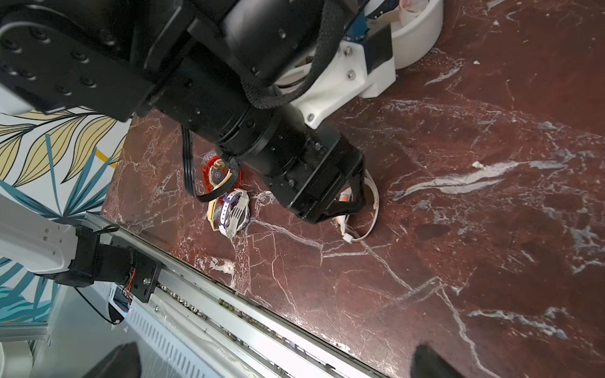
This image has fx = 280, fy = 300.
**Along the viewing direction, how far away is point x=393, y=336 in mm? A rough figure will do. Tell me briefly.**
Looks like 273mm.

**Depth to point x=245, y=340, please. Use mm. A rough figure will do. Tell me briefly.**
Looks like 349mm.

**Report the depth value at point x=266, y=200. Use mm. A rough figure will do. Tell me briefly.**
That's 396mm.

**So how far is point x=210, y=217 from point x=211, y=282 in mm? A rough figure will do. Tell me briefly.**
About 94mm apart.

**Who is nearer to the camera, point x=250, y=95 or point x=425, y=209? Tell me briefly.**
Point x=250, y=95, I think.

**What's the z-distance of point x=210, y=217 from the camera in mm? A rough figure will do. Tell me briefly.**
Approximately 402mm.

